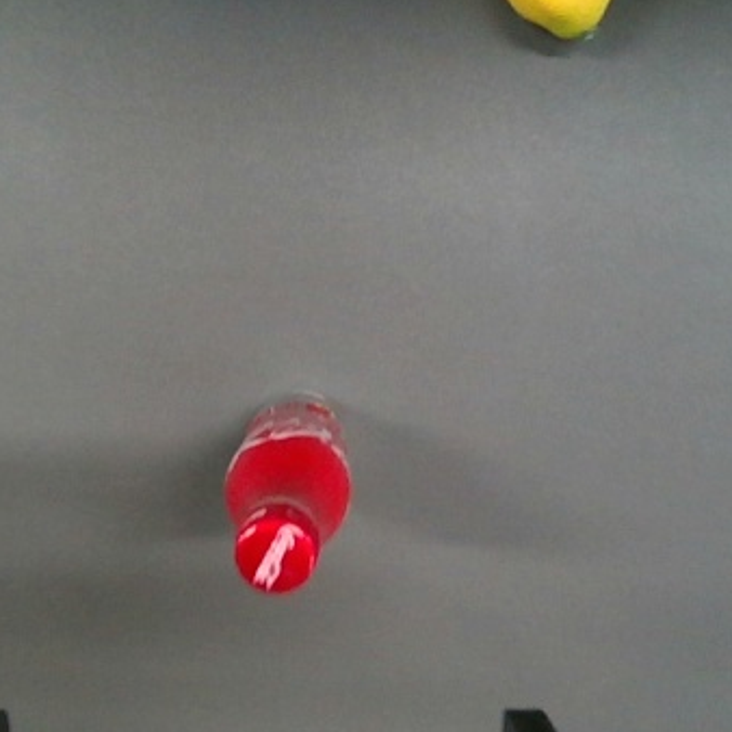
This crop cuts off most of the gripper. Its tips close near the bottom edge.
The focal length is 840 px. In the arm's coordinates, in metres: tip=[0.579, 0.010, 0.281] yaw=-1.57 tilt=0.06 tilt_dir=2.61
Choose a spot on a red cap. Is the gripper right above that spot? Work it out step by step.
Red cap: at (278, 540)
Spot straight below the gripper: (282, 541)
Gap right in the image ≈ -0.001 m
Gap up in the image ≈ 0.001 m
Image right, in the arm's axes = (cos(yaw), sin(yaw)) = (cos(-1.57), sin(-1.57)) = (0.001, -1.000)
Image up, in the arm's axes = (-sin(yaw), cos(yaw)) = (1.000, 0.001)
Move = gap right × image right + gap up × image up = -0.001 × (0.001, -1.000) + 0.001 × (1.000, 0.001) = (0.001, 0.001) m
New position = tip + move = (0.579, 0.010) + (0.001, 0.001) = (0.580, 0.011) m
Length of the move = √(0.001² + 0.001²) = 0.001 m
Lined up (within 0.02 m)? 0.001 < 0.02, so yes
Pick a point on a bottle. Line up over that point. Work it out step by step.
Bottle: at (286, 486)
Spot straight below the gripper: (282, 541)
Gap right in the image ≈ 0.001 m
Gap up in the image ≈ 0.011 m
Image right, in the arm's axes = (cos(yaw), sin(yaw)) = (cos(-1.57), sin(-1.57)) = (0.001, -1.000)
Image up, in the arm's axes = (-sin(yaw), cos(yaw)) = (1.000, 0.001)
Move = gap right × image right + gap up × image up = 0.001 × (0.001, -1.000) + 0.011 × (1.000, 0.001) = (0.011, -0.001) m
New position = tip + move = (0.579, 0.010) + (0.011, -0.001) = (0.590, 0.009) m
Length of the move = √(0.011² + (-0.001)²) = 0.011 m
Lined up already (within 0.02 m)? 0.011 < 0.02, so yes
